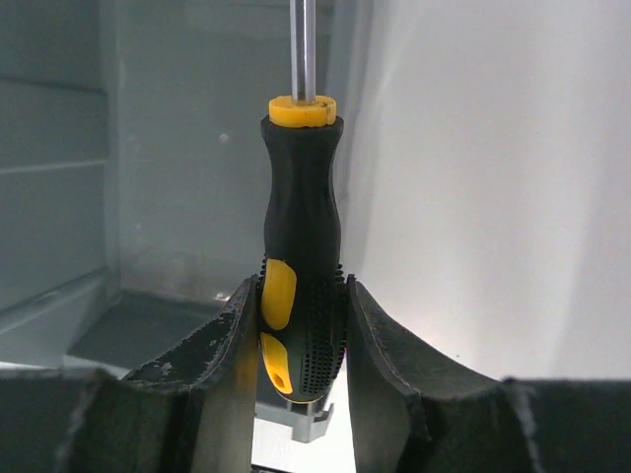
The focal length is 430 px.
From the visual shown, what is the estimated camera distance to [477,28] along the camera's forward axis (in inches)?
14.03

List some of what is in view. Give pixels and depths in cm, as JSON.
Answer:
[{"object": "screwdriver", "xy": [302, 196], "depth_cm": 11.1}, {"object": "thin metal shaft", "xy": [304, 49], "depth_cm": 10.4}]

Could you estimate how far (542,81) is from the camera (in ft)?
1.165

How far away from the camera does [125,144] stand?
1.481ft

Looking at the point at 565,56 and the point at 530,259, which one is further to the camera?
the point at 530,259

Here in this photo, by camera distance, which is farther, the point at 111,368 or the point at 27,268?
the point at 111,368

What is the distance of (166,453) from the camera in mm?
54

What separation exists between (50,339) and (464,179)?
0.426 m

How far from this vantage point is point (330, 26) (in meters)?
0.380

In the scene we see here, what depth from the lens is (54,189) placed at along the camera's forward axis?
0.386 m

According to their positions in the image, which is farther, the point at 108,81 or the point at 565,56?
the point at 108,81

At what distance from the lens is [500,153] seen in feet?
1.232

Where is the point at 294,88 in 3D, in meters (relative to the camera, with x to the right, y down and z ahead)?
(-0.005, -0.037, 0.107)

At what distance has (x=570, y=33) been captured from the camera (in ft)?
1.126

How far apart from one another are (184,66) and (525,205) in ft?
1.145

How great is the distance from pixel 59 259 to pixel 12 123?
0.135 metres

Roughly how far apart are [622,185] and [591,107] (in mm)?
72

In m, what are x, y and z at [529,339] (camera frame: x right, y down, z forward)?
(0.205, 0.099, 0.408)
